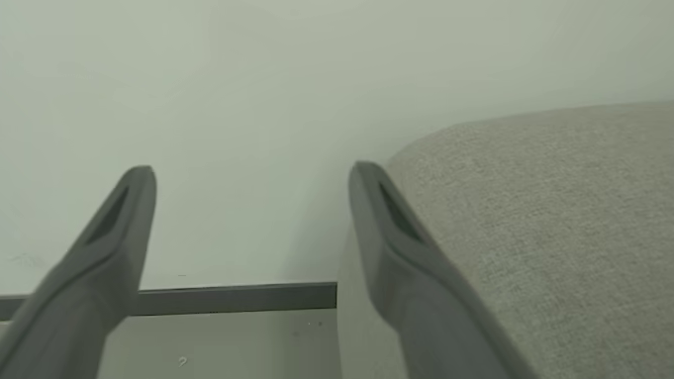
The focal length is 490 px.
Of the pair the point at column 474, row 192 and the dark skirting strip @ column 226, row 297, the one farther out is the dark skirting strip @ column 226, row 297.
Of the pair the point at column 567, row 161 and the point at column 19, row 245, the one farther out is the point at column 19, row 245.
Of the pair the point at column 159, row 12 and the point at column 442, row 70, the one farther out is the point at column 442, row 70.
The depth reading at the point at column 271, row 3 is 15.8 in.
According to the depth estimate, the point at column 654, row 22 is 18.0 in from the camera.
